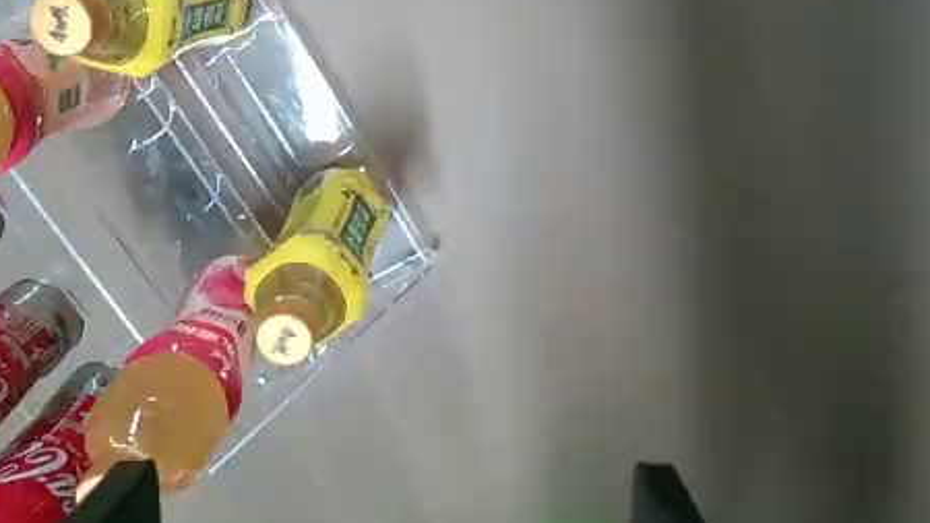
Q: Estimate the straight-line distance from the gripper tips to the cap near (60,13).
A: It's 29.2 centimeters.
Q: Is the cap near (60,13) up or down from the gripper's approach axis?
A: The gripper should go up.
